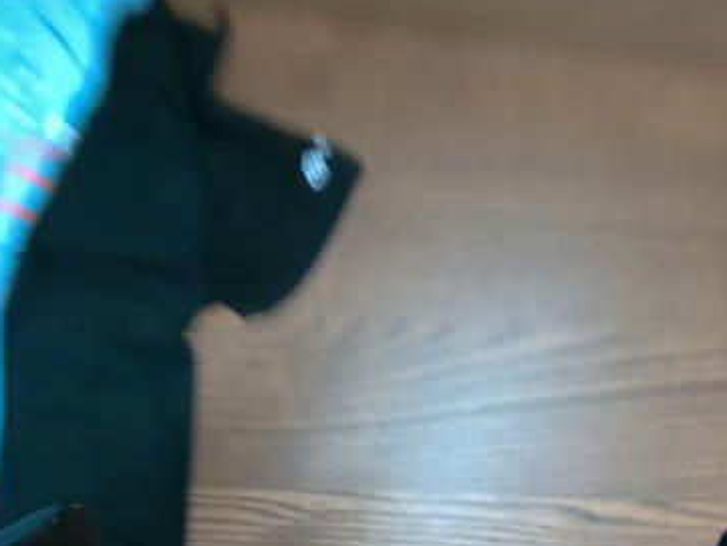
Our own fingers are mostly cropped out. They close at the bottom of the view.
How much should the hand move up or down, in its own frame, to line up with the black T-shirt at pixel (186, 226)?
down by 74 mm
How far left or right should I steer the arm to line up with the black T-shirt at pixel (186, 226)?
left by 153 mm
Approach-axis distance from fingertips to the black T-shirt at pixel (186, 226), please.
356 mm
